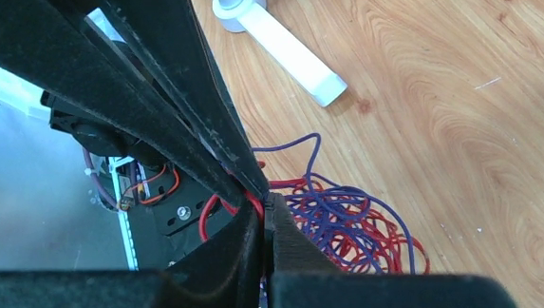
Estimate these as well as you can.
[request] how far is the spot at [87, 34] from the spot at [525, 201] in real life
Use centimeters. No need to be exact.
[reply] Around 32 cm.
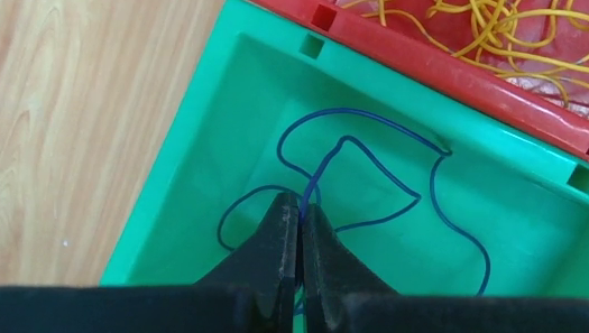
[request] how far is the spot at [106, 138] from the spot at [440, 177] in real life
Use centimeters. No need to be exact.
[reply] Around 18 cm.
